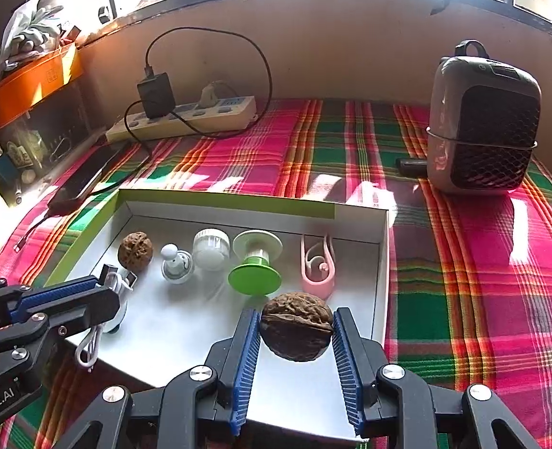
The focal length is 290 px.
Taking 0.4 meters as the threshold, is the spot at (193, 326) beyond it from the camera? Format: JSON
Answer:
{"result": false}
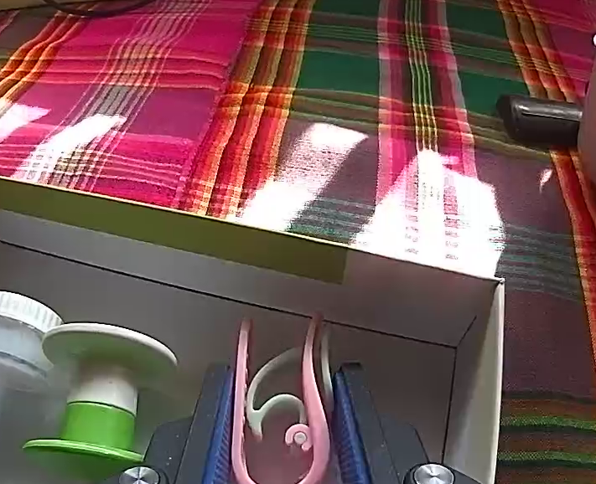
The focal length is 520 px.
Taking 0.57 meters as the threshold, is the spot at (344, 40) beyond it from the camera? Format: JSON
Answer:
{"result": false}
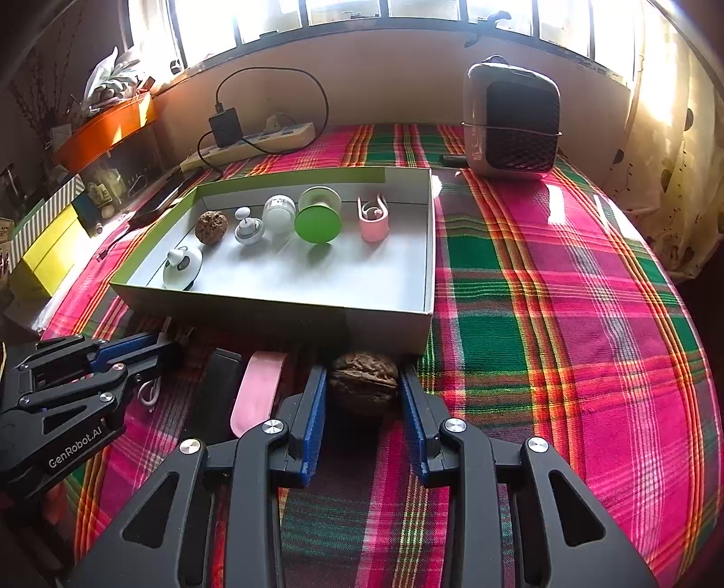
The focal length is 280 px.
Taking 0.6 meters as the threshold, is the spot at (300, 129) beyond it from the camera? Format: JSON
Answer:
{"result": false}
